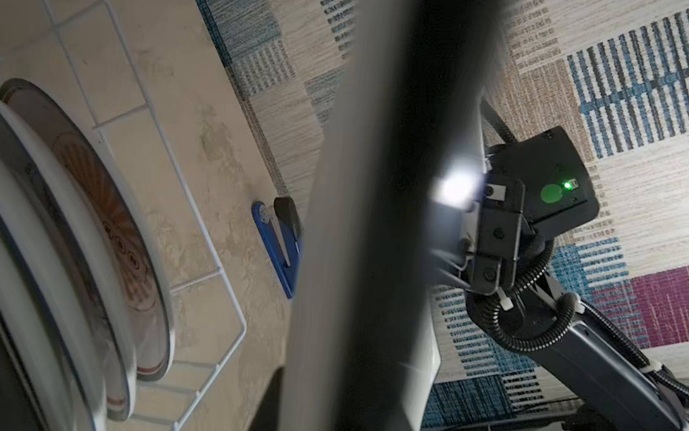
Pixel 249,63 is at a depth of 0.728 meters.
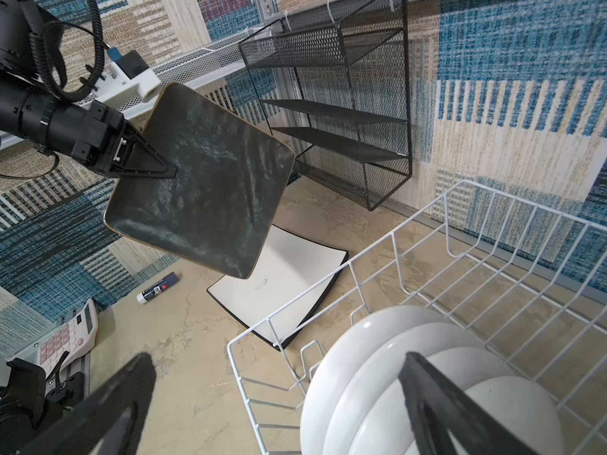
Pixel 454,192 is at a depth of 0.520 meters.
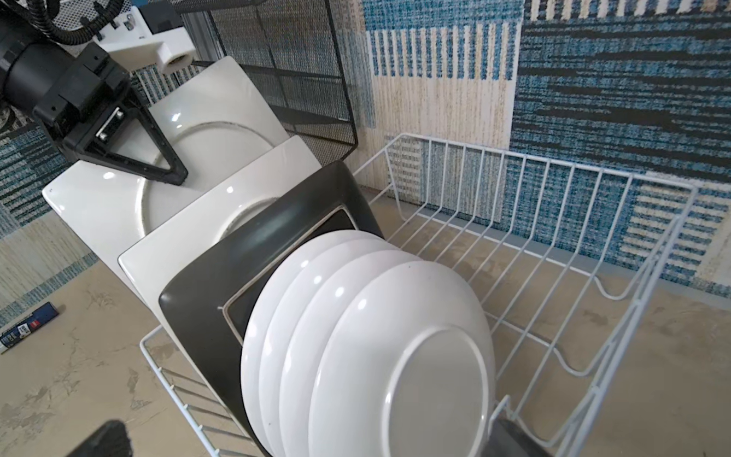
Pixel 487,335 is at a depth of 0.329 meters.
